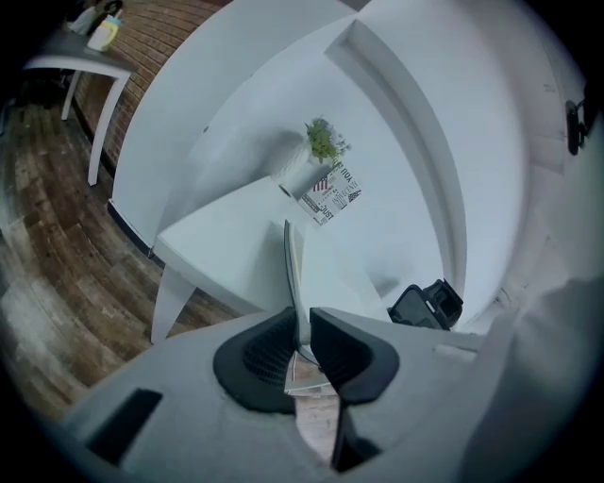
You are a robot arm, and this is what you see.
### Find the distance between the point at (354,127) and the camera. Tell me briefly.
Estimated at 51.6 cm.

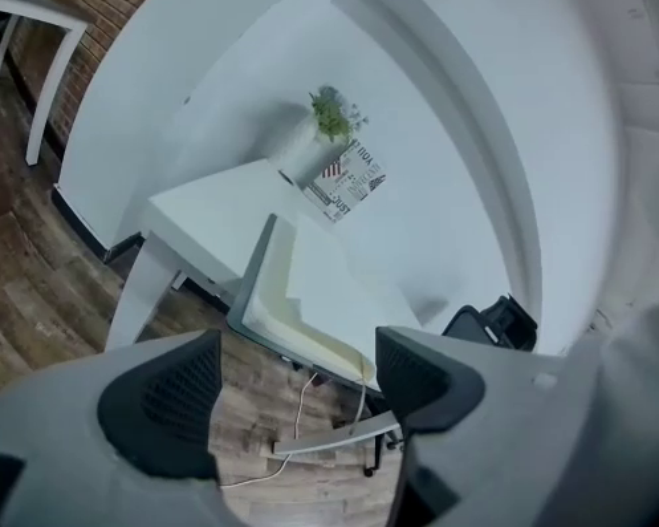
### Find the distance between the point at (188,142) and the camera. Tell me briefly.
Estimated at 51.5 cm.

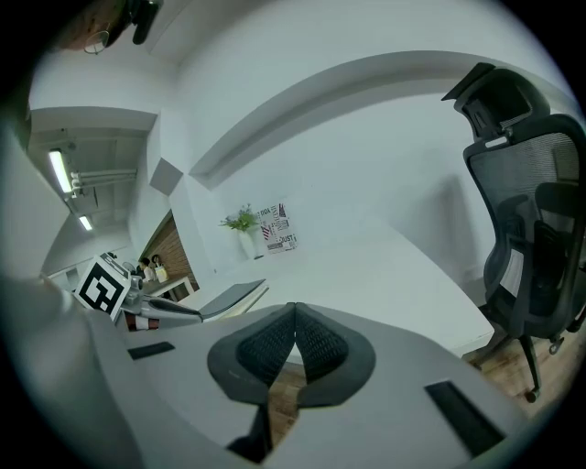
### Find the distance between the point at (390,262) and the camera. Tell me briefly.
Estimated at 28.1 cm.

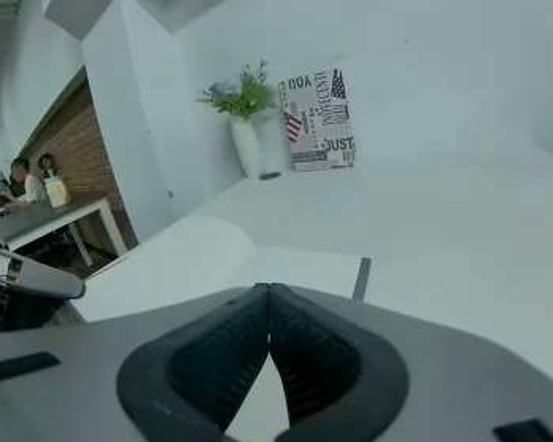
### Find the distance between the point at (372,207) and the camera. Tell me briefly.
Estimated at 38.5 cm.

